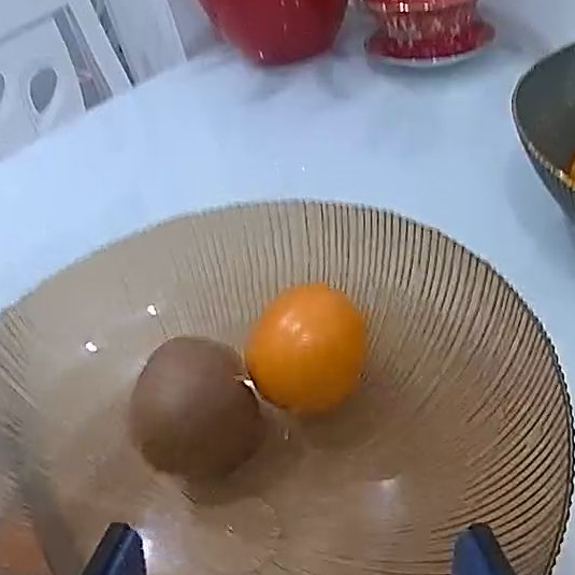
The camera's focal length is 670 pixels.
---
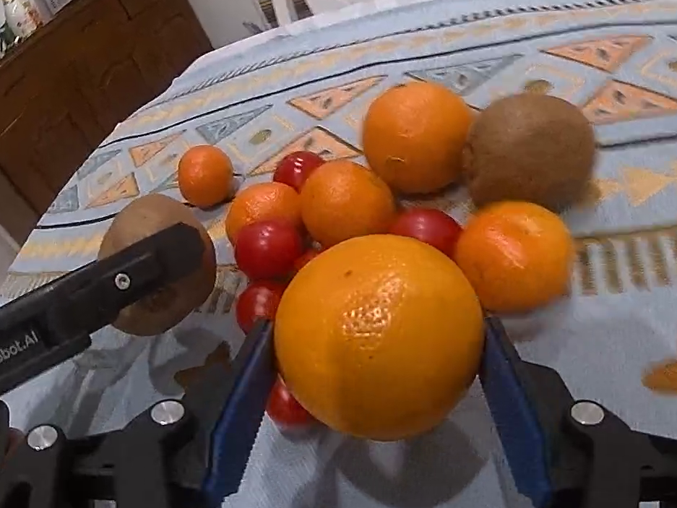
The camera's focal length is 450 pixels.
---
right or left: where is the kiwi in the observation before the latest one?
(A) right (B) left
B
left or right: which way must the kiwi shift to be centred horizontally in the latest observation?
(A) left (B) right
A
